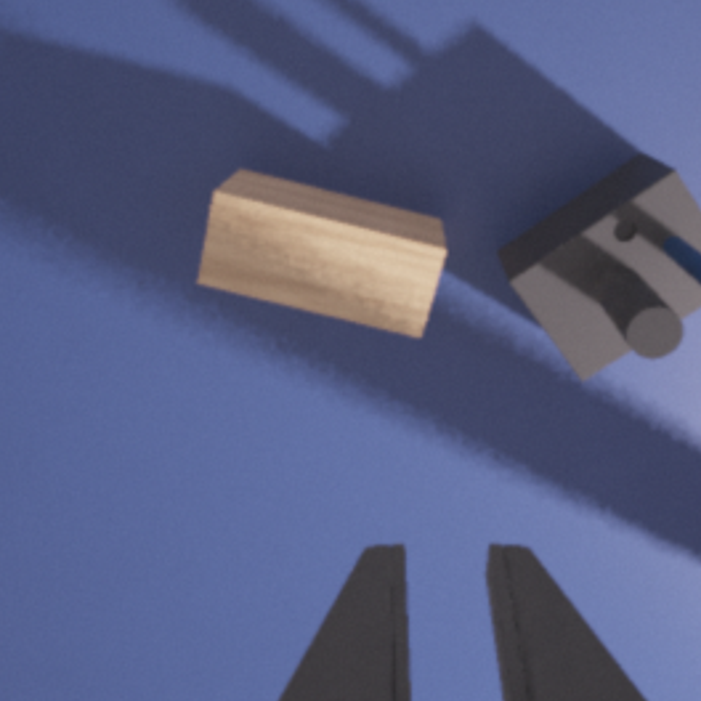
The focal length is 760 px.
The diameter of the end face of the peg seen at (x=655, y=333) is 0.021 m.
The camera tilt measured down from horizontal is 66°.
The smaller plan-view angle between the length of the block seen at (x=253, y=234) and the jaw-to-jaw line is 14°.
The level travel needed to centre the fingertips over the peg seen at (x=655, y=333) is 0.092 m.
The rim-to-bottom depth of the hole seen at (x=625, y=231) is 0.004 m.
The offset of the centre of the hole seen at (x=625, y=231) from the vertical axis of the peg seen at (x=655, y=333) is 0.026 m.
